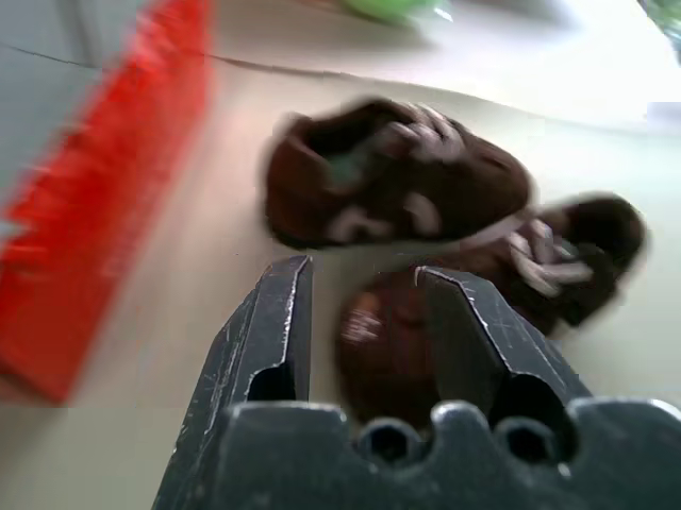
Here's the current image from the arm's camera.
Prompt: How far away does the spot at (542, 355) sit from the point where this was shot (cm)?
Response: That's 6.7 centimeters.

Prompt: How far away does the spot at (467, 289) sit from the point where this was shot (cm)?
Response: That's 8.2 centimeters.

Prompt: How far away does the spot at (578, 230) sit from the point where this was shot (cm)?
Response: That's 20.9 centimeters.

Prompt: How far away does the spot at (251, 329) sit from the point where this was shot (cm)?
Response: That's 6.8 centimeters.

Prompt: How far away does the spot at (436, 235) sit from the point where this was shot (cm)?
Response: That's 21.6 centimeters.

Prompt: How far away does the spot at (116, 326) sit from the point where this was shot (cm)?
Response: That's 18.6 centimeters.

